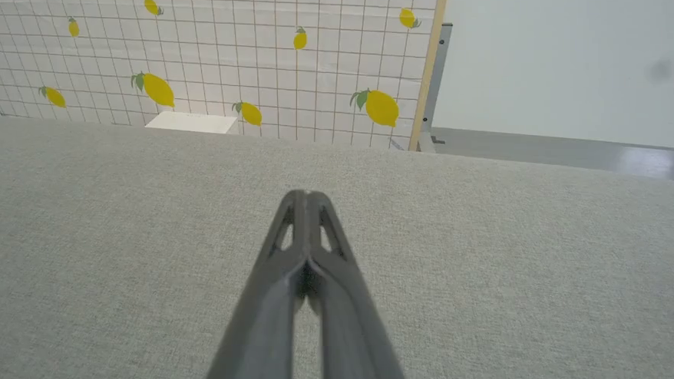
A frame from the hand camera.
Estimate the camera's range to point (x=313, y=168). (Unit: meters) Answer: Depth: 0.402 m.
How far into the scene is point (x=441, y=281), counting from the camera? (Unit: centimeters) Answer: 28.5 cm.
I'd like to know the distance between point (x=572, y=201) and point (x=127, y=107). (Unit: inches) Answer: I'd say 41.3 in.
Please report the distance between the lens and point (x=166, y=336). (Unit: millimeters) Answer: The depth is 230 mm.
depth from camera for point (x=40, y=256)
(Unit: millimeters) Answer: The depth is 268 mm.
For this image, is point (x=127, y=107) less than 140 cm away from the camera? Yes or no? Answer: Yes
